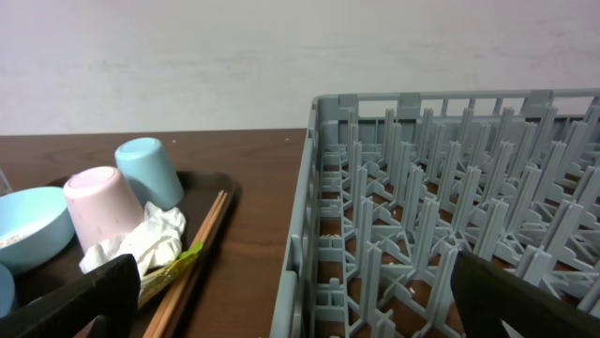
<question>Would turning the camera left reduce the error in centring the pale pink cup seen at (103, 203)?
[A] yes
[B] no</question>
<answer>A</answer>
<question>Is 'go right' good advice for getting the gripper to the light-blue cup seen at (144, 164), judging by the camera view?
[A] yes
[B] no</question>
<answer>B</answer>
